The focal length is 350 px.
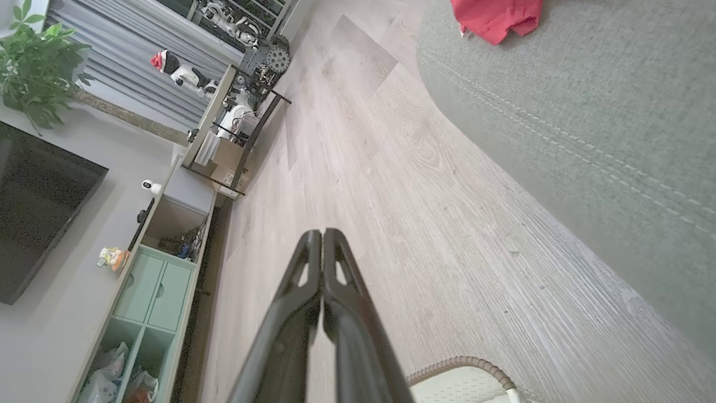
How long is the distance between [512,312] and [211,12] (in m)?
3.272

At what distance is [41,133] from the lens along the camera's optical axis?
2.252 metres

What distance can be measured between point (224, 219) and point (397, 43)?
1.891m

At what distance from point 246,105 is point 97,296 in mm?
2014

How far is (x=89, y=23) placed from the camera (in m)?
2.948

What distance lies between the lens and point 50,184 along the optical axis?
1966 millimetres

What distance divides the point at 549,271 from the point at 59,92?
3.182m

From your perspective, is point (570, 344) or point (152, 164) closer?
point (570, 344)

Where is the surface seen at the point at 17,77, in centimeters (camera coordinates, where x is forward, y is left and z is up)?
(218.0, 238.0, 86.5)

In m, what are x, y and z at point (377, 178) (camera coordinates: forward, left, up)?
(1.071, -0.058, 0.067)

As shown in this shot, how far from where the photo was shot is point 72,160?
218.3 cm

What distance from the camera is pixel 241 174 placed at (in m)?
2.438

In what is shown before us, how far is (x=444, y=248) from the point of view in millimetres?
750

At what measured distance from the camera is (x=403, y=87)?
1.169 metres

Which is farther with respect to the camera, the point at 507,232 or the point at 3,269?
the point at 3,269

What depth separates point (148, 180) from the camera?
252.0cm

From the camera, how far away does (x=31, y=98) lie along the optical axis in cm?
225.5

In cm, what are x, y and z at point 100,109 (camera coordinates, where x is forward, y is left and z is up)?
(253.1, 198.6, 70.8)

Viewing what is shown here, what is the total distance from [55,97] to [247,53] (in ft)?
5.000

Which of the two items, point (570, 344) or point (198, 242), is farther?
point (198, 242)

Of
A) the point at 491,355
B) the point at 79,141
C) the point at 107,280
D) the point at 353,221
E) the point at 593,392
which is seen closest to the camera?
the point at 593,392

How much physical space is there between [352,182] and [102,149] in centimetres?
236.2

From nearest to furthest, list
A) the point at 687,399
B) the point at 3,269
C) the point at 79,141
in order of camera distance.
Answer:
the point at 687,399
the point at 3,269
the point at 79,141
